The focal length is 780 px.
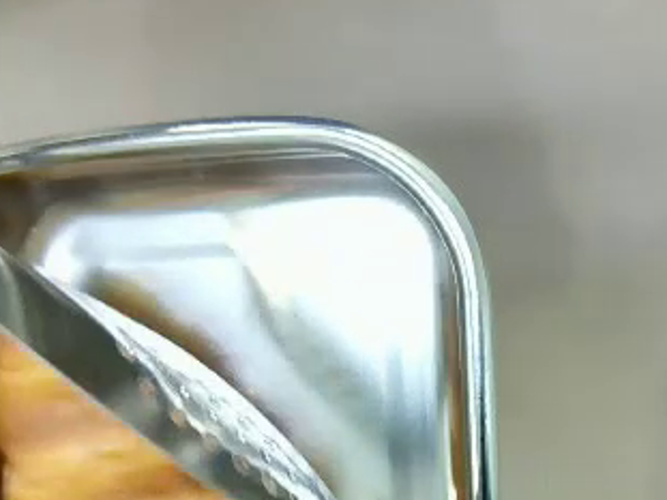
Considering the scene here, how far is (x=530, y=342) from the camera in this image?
0.307 meters

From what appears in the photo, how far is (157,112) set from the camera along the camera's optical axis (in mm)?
334

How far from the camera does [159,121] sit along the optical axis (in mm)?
334

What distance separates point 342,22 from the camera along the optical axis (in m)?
0.315

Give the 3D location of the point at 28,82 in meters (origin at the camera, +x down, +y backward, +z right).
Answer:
(-0.081, -0.347, -0.145)

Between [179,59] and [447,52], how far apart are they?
115mm

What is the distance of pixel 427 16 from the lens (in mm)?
308

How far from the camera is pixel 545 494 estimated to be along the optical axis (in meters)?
0.309

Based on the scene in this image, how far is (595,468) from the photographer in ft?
0.997

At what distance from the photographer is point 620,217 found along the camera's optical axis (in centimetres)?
29.6

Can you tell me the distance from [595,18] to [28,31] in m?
0.255

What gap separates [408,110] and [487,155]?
0.121 feet

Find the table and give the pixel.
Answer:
(646, 61)

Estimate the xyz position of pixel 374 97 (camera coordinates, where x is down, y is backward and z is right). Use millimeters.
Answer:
(-62, -314, 16)
